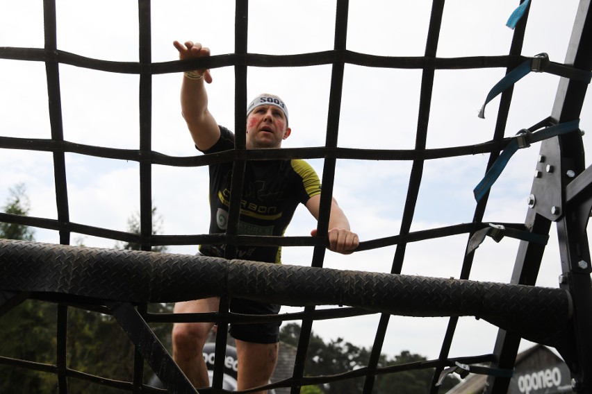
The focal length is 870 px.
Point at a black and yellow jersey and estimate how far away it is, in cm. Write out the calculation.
Pixel: (258, 198)
Opposite edges: (210, 255), (292, 159)
Size in the image = sqrt((292 - 210)^2 + (255 - 159)^2) = 126 px
Physical size: about 51.6 cm
Depth = focal length * physical size / size in the image = 870 * 51.6 / 126 = 356.3 cm
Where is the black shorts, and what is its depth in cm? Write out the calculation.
Pixel: (253, 329)
Opposite edges: (196, 254), (274, 343)
Size in the image = sqrt((274 - 196)^2 + (343 - 254)^2) = 118 px
Physical size: about 50.9 cm
Depth = focal length * physical size / size in the image = 870 * 50.9 / 118 = 375.3 cm
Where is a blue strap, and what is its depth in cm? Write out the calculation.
Pixel: (514, 147)
Opposite edges: (472, 191), (578, 119)
Size in the image = sqrt((578 - 472)^2 + (191 - 119)^2) = 128 px
Physical size: about 42.6 cm
Depth = focal length * physical size / size in the image = 870 * 42.6 / 128 = 289.5 cm
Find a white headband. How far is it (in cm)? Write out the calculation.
Pixel: (267, 102)
Opposite edges: (251, 102), (287, 107)
Size in the image = sqrt((287 - 251)^2 + (107 - 102)^2) = 36 px
Physical size: about 16.6 cm
Depth = focal length * physical size / size in the image = 870 * 16.6 / 36 = 401.2 cm
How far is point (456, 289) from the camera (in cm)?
274.1
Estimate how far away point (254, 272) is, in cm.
268.2
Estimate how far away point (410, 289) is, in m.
2.727
